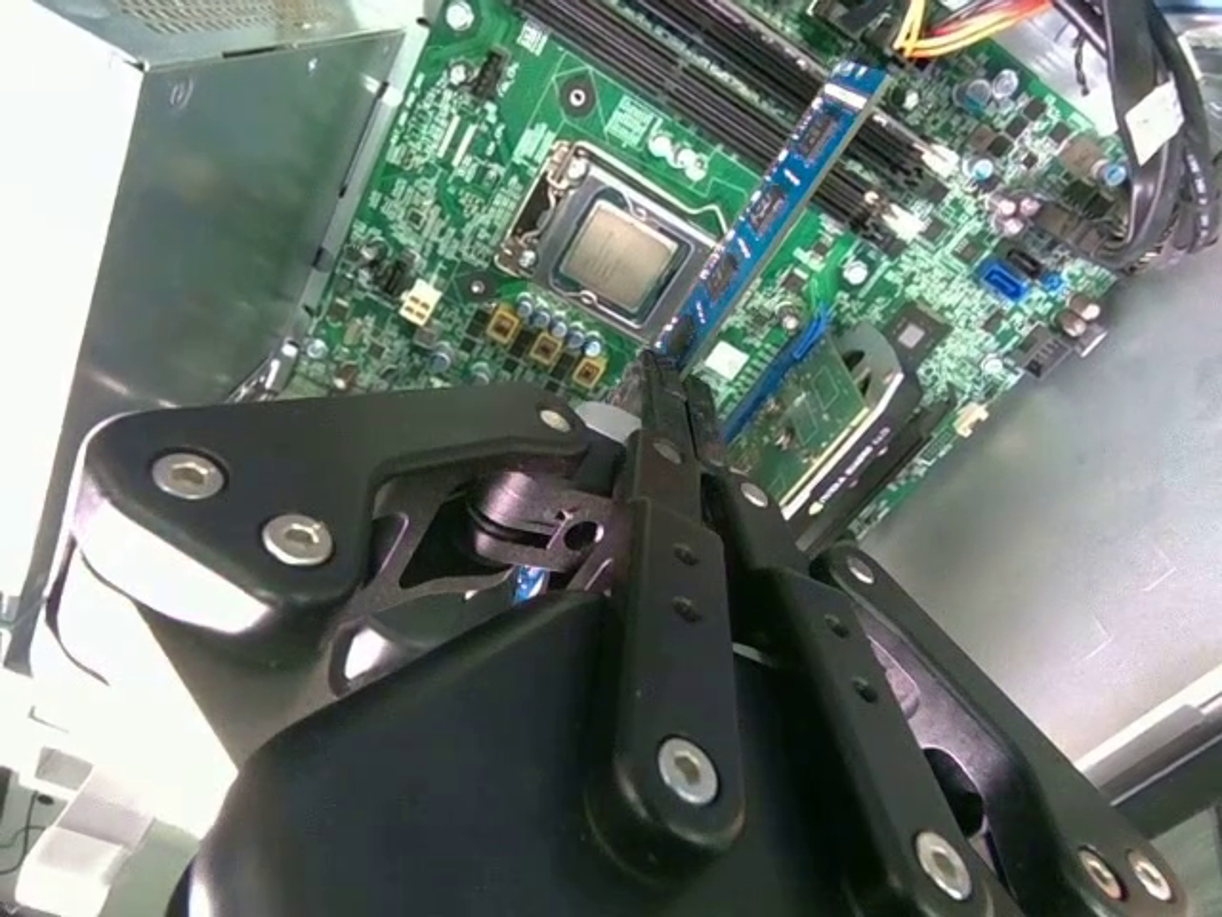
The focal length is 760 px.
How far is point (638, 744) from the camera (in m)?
0.065
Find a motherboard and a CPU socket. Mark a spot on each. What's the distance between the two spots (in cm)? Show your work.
Motherboard: at (579, 151), depth ≈ 25.2 cm
CPU socket: at (600, 237), depth ≈ 26.4 cm
Gap across the image ≈ 2.6 cm
Depth gap = 26.4 - 25.2 = 1.2 cm
Total distance = sqrt(gap across the image^2 + depth gap^2) = sqrt(2.6^2 + 1.2^2) = 2.9 cm
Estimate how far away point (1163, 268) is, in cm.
25.4
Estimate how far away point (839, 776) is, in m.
0.075
